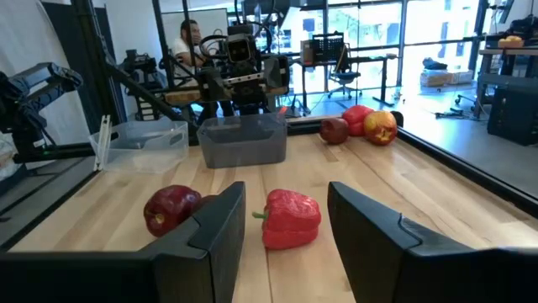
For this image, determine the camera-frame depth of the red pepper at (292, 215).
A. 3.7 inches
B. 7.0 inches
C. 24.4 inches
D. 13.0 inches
D.
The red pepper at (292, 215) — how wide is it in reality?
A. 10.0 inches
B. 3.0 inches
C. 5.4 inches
B.
